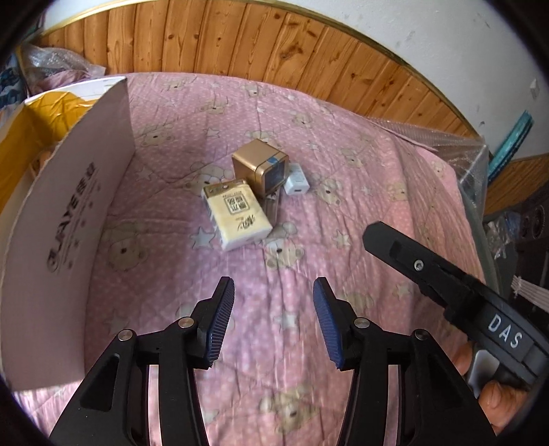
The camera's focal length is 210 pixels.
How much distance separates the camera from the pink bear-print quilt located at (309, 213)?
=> 27.8 centimetres
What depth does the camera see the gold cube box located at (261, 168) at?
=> 22.4 centimetres
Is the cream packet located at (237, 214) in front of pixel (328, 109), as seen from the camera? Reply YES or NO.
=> YES
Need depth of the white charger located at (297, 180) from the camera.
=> 27.5 centimetres
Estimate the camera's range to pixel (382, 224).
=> 10.7 centimetres
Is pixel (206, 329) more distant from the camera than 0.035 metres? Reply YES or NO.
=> YES
